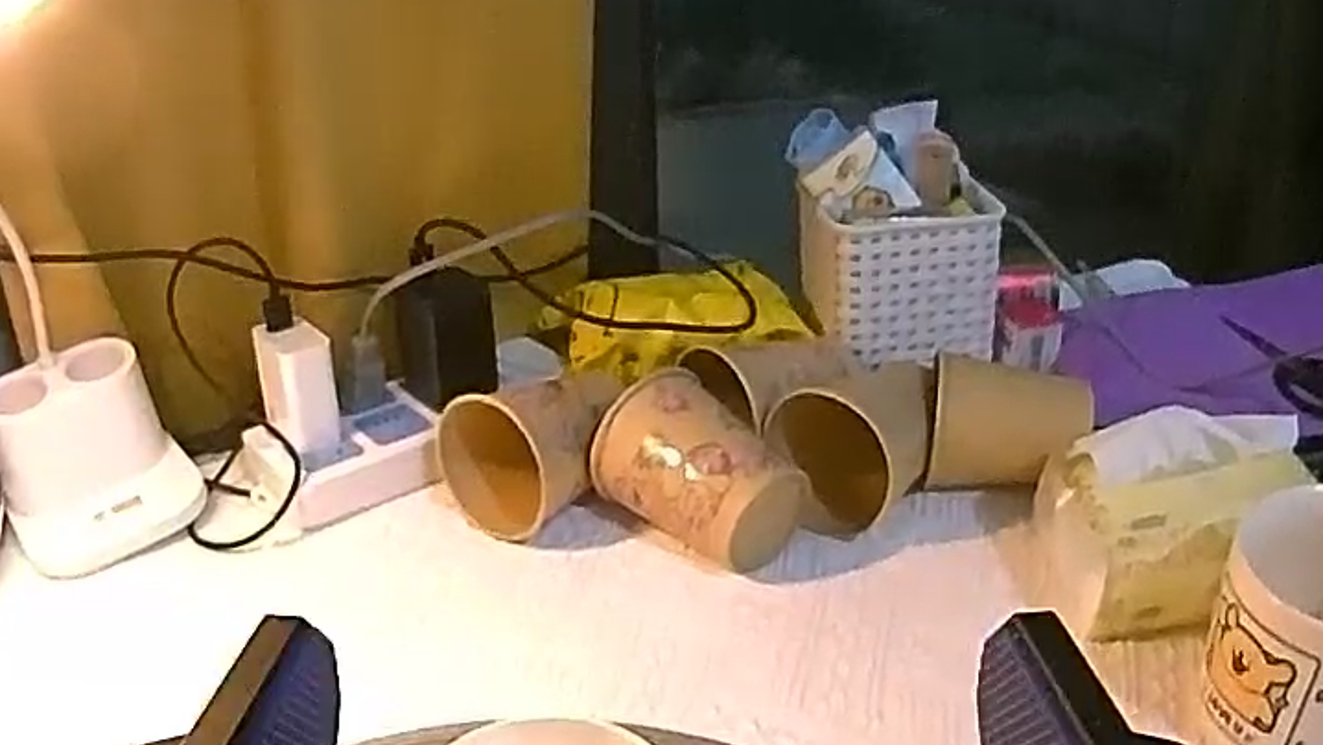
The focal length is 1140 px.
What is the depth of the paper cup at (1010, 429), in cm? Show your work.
Actual size ≈ 5.7 cm
Endpoints: (1005, 486), (1017, 370)
Apparent size = √((1017 - 1005)² + (486 - 370)²) = 117 px
Distance from the camera = focal length × actual size / apparent size = 1140 × 5.7 / 117 = 55.5 cm
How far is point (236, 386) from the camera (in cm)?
58.0
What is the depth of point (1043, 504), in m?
0.501
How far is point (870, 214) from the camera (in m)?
0.601
